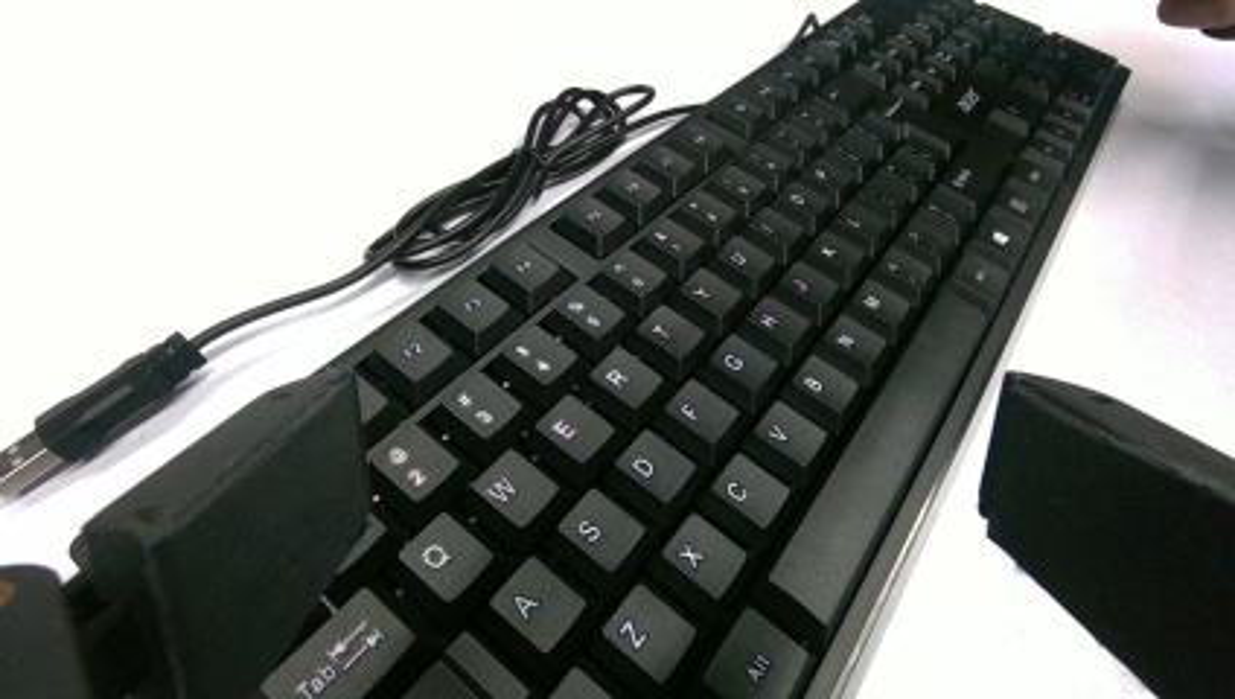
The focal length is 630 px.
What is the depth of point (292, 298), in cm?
16.8
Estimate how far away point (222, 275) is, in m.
0.18
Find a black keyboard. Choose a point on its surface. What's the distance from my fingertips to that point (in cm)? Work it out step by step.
Where the fingertips would meet: at (671, 391), depth: about 11.4 cm
Black keyboard: at (671, 397), depth: about 15.6 cm
Ahead = object depth - fingertip depth = 15.6 - 11.4 = 4.2 cm
Right of the fingertips: about 0.4 cm
Down from the fingertips: about 0.4 cm
Total distance = sqrt(ahead^2 + right^2 + down^2) = sqrt(4.2^2 + 0.4^2 + 0.4^2) = 4.2 cm
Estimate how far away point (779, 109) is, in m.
0.24
